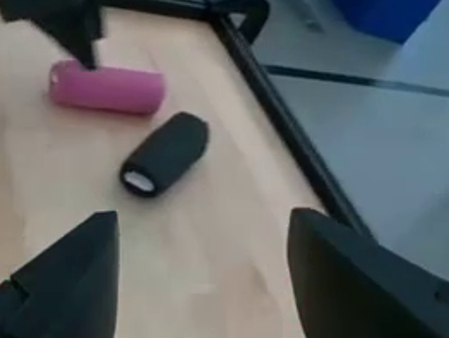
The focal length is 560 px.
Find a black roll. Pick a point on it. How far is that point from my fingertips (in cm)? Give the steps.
Where the fingertips would meet: pixel (203, 233), depth ≈ 10.9 cm
Black roll: pixel (170, 150), depth ≈ 47.2 cm
Ahead = object depth - fingertip depth = 47.2 - 10.9 = 36.3 cm
Right of the fingertips ≈ 0.7 cm
Down from the fingertips ≈ -0.9 cm
Straight-line distance = √(ahead² + right² + down²) = √(36.3² + 0.7² + (-0.9)²) = 36.3 cm
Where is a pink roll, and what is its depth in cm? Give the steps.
Position in the image: (113, 90)
Edges: (51, 81), (163, 95)
Size in pixels = √((163 - 51)² + (95 - 81)²) = 113 px
Physical size ≈ 10.7 cm
Depth = focal length · physical size / size in pixels = 560 · 10.7 / 113 = 53.0 cm
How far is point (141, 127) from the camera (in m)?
0.52
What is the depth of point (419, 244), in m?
2.10
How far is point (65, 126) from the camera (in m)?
0.48
